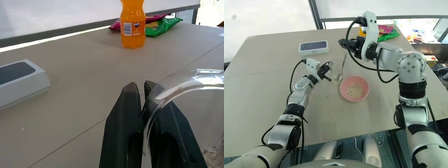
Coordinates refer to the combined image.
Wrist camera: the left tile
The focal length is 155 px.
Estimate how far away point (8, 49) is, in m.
0.55
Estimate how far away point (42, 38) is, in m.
0.60
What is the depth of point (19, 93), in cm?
21.8
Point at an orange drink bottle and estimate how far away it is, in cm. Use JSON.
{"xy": [133, 16], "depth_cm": 36.5}
